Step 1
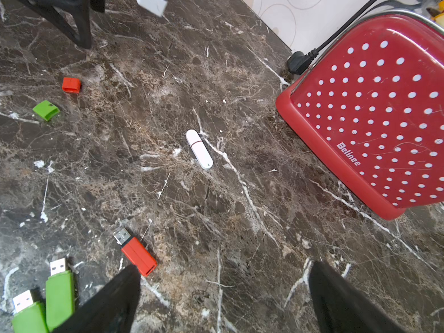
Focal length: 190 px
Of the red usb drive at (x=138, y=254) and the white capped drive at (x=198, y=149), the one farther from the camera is the white capped drive.
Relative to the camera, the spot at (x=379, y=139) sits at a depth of 250 mm.
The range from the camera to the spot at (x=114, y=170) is 235 mm.
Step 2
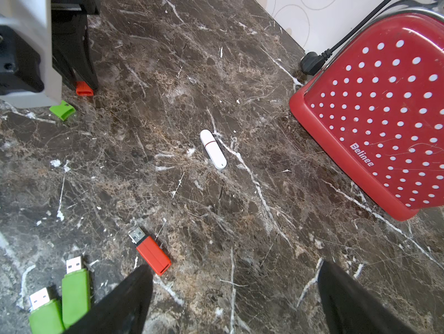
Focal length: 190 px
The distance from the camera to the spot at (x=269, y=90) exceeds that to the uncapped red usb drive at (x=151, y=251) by 136 mm.
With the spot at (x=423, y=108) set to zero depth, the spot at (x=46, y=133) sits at 40 mm.
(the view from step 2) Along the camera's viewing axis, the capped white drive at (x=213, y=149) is 266 mm out.
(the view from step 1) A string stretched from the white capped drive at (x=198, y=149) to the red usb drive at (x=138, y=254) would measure 138 mm.
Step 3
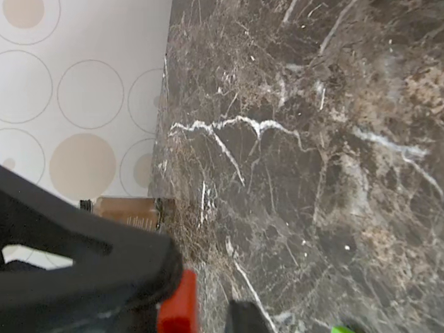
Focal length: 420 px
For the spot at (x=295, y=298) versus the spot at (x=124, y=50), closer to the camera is the spot at (x=295, y=298).
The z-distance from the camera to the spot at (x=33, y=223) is 124 mm.
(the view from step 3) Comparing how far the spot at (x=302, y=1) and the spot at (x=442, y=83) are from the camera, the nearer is the spot at (x=442, y=83).
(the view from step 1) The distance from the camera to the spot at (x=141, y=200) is 232 mm.
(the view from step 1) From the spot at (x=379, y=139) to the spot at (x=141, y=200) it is 317 mm.
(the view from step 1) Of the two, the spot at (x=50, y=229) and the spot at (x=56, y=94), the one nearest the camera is the spot at (x=50, y=229).
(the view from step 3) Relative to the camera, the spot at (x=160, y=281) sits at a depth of 101 mm.
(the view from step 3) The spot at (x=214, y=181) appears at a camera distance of 415 mm.
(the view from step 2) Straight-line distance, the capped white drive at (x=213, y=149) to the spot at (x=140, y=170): 96 mm.
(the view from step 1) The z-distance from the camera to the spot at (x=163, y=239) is 225 mm.
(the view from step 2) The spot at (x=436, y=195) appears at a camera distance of 234 mm.
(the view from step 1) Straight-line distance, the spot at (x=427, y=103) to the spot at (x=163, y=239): 326 mm.
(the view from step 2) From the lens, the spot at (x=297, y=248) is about 253 mm away.
